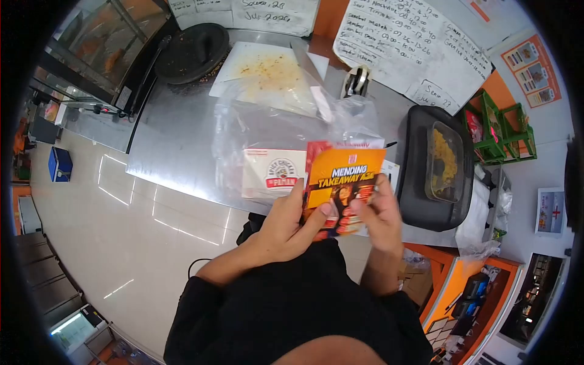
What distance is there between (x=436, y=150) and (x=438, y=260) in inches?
22.60

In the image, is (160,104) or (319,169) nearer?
(319,169)

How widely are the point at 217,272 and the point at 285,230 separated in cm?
16.9

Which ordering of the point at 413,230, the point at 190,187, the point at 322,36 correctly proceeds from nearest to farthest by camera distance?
the point at 190,187
the point at 322,36
the point at 413,230

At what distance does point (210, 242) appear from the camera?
133.7 centimetres

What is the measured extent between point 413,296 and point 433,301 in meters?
0.643

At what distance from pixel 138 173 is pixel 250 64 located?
0.526m

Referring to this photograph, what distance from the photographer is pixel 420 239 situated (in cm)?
77.7

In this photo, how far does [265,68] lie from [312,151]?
1.587ft

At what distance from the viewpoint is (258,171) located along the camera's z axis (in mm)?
394

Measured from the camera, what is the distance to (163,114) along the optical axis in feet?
1.623

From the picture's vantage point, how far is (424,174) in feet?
1.812

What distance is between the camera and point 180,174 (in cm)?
49.2

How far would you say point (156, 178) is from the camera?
1.549 ft

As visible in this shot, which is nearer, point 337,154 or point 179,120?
point 337,154

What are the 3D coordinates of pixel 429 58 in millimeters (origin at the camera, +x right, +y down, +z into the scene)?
(459, -431, 400)

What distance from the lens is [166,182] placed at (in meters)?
0.476

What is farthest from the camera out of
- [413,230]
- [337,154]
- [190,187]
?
[413,230]

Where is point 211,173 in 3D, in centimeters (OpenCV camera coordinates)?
(-24.4, -3.2, 50.2)

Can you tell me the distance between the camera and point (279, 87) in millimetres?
516

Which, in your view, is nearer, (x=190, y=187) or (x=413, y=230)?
(x=190, y=187)

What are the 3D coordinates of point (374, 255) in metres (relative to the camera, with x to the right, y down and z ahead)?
(0.152, 0.135, 0.315)

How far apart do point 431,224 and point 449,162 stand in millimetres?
258
